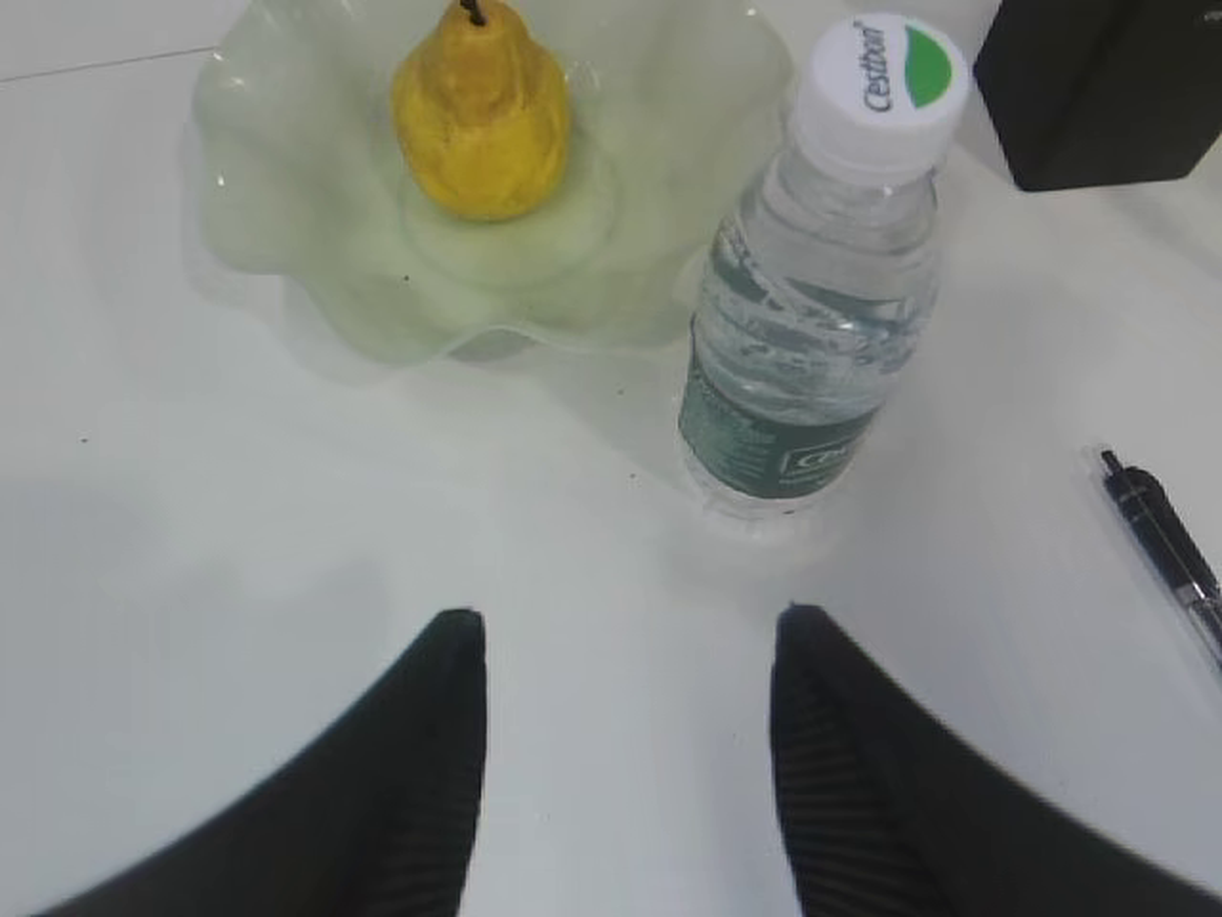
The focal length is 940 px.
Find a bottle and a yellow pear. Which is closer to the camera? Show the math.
Bottle: at (821, 268), depth ≈ 21.0 cm
Yellow pear: at (478, 96), depth ≈ 32.3 cm
Comparison: 21.0 < 32.3
Closer to the camera: bottle
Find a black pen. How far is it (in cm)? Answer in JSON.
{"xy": [1135, 488], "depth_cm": 32.6}
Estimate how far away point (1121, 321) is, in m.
0.36
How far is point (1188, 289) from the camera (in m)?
0.37
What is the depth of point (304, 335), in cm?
36.1
